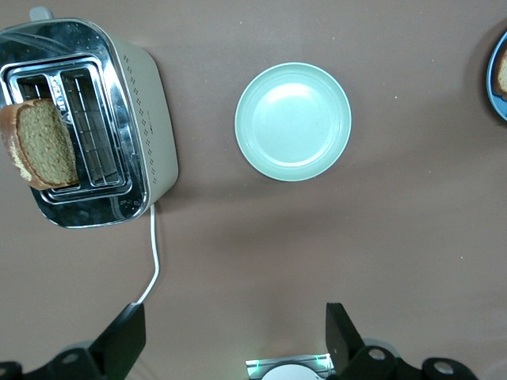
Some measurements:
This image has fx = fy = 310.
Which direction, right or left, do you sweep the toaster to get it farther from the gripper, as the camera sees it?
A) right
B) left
B
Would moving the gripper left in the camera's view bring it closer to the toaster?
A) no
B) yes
B
